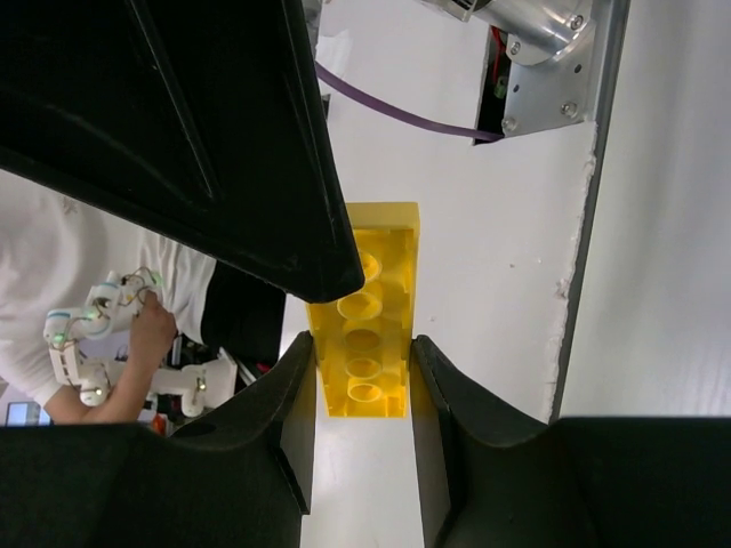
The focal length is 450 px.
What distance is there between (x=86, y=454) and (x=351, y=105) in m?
0.688

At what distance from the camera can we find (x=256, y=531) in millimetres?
66

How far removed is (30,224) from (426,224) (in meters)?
0.907

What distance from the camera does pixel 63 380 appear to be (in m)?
0.937

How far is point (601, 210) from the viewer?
0.310 meters

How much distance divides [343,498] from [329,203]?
57.7 centimetres

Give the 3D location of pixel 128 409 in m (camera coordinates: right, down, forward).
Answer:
(-0.517, 0.273, 0.938)

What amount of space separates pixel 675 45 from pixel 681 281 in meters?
0.147

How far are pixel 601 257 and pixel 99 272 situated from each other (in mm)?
1085

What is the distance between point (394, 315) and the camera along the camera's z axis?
0.132 meters

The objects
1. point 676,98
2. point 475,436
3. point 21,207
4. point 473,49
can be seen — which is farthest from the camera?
point 21,207

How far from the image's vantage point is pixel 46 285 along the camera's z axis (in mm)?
974

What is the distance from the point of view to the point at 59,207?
38.13 inches

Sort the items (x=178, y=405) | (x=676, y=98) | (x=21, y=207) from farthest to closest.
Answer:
(x=178, y=405) > (x=21, y=207) > (x=676, y=98)

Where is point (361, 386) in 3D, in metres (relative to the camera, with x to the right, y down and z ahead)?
(-0.004, 0.037, 0.154)

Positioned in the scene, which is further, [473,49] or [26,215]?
[26,215]

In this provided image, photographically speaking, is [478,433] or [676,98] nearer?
[478,433]

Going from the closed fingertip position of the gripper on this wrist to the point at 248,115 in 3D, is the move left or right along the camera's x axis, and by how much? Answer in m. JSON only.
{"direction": "left", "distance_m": 0.020}

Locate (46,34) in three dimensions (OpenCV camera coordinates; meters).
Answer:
(-0.050, -0.038, 0.068)

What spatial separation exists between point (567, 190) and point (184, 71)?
31.0cm

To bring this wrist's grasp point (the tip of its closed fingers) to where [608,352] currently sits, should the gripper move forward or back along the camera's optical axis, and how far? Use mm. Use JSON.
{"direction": "forward", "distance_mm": 148}

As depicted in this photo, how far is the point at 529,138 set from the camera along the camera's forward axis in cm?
36.4

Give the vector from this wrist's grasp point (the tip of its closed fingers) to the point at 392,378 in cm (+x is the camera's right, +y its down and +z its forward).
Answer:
(0.9, 1.2, 0.3)

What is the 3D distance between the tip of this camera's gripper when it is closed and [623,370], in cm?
21.7

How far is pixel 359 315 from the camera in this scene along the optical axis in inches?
5.14

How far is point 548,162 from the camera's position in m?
0.345

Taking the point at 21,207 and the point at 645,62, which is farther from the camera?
the point at 21,207
